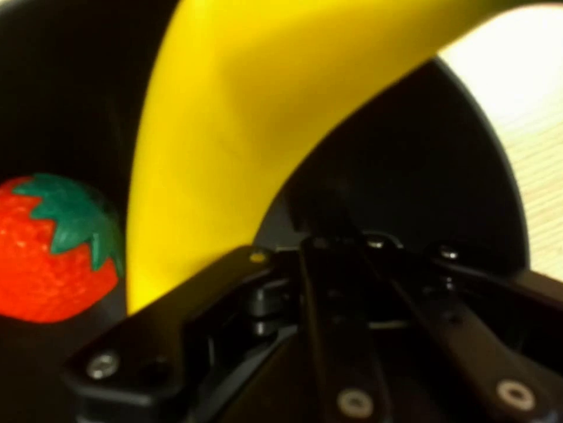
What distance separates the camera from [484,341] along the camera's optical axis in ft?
0.269

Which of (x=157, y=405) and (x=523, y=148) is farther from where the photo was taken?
(x=523, y=148)

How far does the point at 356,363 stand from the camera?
0.076 metres

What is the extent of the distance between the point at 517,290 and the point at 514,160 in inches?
3.74

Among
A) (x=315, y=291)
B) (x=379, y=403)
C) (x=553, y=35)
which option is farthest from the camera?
(x=553, y=35)

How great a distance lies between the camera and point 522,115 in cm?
17.9

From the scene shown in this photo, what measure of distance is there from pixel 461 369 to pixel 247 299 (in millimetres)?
54

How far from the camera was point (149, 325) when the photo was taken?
0.091 meters

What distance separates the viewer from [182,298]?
0.101 m

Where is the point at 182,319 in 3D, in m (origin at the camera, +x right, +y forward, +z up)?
(-0.022, 0.094, -0.024)

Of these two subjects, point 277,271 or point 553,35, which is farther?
point 553,35

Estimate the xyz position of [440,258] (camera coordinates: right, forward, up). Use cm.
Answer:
(4.3, 11.8, -1.3)

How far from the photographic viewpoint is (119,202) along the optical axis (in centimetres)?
16.7

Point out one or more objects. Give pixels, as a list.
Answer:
- jagged green cap (70, 214)

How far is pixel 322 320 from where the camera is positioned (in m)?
0.087

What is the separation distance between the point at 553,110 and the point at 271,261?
13.9 cm

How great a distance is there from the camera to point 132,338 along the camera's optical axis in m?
0.088
